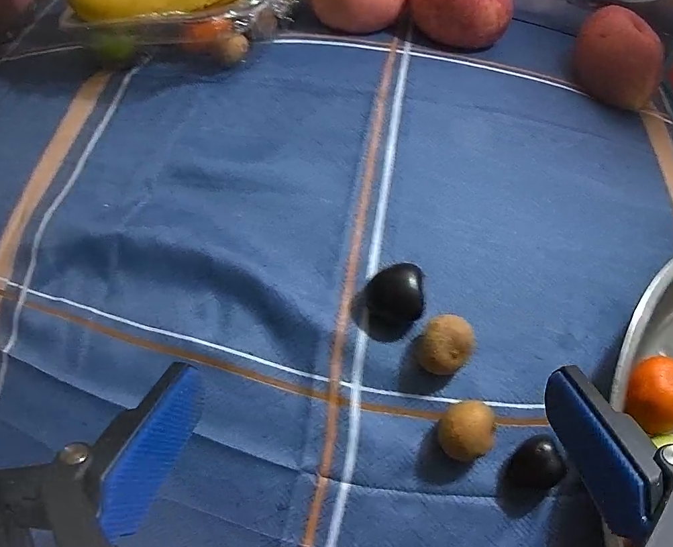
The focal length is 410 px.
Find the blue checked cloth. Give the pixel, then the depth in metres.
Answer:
(230,189), 0.217 metres

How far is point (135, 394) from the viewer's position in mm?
177

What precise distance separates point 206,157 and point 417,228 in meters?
0.128

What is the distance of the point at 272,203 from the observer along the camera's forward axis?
213mm

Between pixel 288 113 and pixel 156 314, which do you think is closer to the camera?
pixel 156 314

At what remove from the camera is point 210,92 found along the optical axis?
0.248 m

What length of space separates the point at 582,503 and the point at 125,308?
247mm

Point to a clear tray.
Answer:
(149, 31)

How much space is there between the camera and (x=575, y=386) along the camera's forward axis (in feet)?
0.282

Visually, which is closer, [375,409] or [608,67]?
[375,409]

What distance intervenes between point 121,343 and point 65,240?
0.254ft

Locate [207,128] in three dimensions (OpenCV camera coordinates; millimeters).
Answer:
(-81, -88, 235)

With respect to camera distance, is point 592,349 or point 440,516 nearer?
point 440,516

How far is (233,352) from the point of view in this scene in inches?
7.28

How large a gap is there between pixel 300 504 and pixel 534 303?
0.146 meters

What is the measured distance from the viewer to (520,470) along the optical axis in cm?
15.1

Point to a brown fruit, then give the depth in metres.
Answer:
(446, 343), 0.166 metres

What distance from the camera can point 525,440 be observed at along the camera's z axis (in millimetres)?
158

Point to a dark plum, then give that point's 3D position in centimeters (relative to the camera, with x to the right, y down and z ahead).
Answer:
(396, 291), at (2.6, 0.8, 17.7)

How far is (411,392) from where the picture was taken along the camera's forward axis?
0.582 feet

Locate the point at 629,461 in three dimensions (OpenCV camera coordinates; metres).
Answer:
(0.056, 0.039, 0.060)
